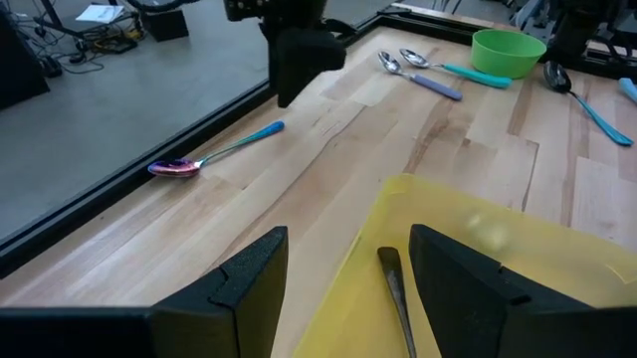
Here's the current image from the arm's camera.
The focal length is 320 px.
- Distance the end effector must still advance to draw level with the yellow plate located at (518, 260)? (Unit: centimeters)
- 15.5cm.
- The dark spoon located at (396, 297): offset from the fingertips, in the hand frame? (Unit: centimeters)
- The fingertips need to go 5.1cm to the right, 12.3cm down and 11.8cm forward.
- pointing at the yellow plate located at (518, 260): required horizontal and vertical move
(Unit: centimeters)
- Jog 16.9cm to the right and 11.1cm down.
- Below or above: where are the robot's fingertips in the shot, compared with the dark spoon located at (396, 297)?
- In the shot, the robot's fingertips are above the dark spoon located at (396, 297).
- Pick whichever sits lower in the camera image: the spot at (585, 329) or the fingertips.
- The spot at (585, 329) is lower in the camera image.
